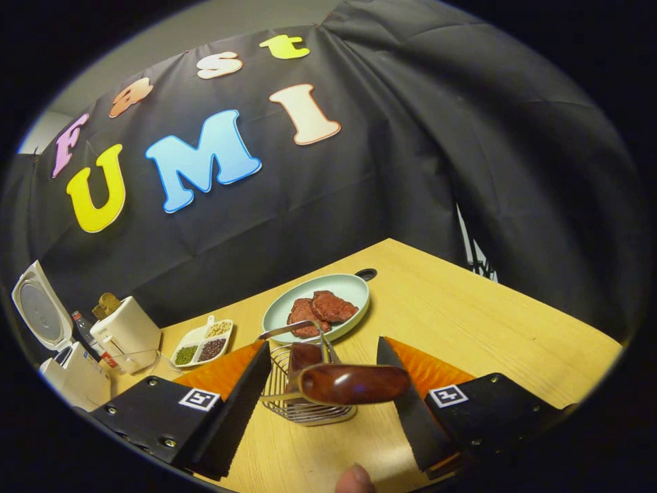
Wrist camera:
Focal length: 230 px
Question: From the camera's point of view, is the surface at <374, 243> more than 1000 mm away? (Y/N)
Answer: N

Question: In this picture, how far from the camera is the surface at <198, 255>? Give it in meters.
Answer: ~0.597 m

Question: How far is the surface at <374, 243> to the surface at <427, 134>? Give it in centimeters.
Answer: ~43.8 cm

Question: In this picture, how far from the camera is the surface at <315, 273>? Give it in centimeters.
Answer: ~55.2 cm

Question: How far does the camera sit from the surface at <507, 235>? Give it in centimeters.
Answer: ~44.9 cm

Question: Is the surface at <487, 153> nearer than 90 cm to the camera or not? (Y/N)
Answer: Y

